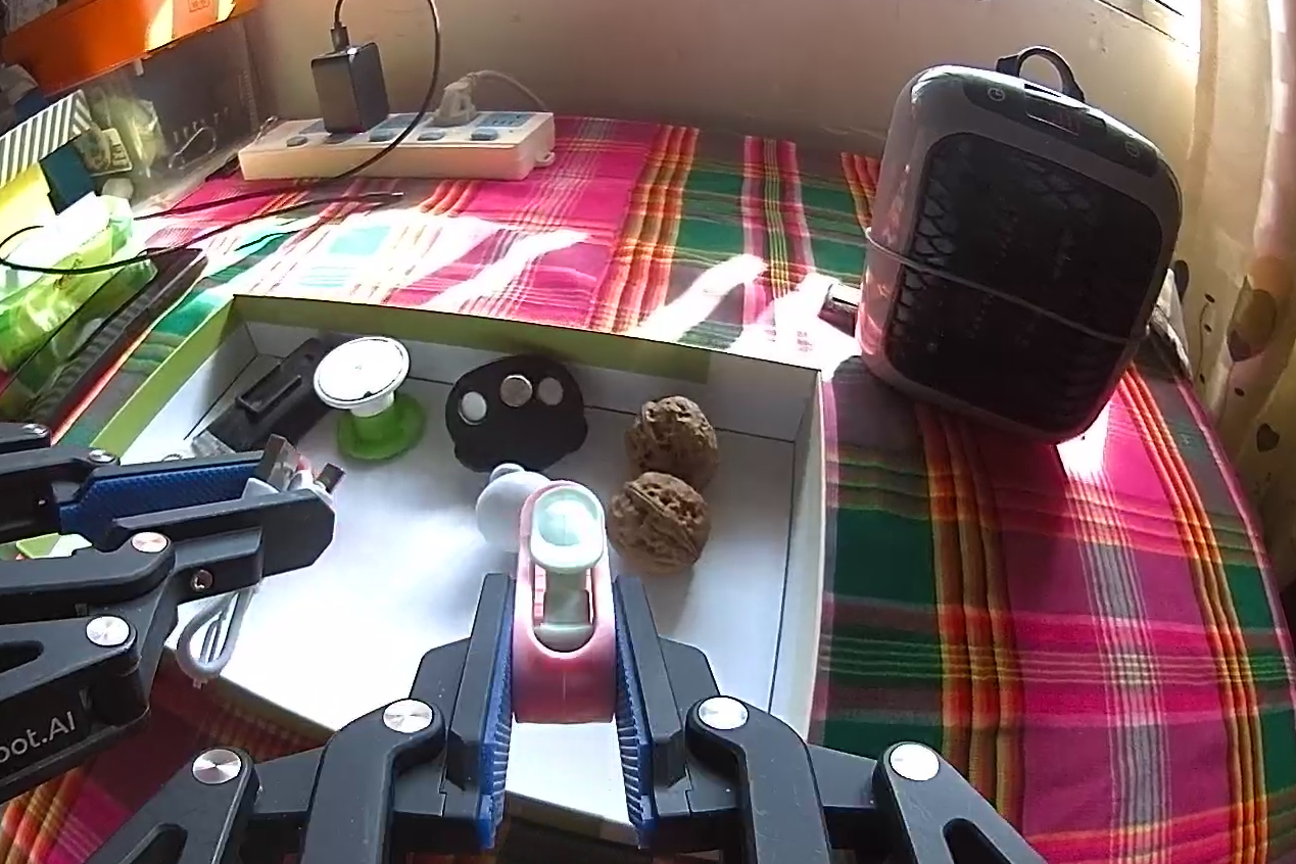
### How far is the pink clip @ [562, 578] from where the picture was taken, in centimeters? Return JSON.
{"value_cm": 11}

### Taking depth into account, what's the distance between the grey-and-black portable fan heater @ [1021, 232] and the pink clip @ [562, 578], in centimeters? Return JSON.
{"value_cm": 18}

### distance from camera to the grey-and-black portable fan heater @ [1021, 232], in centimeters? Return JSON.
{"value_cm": 16}

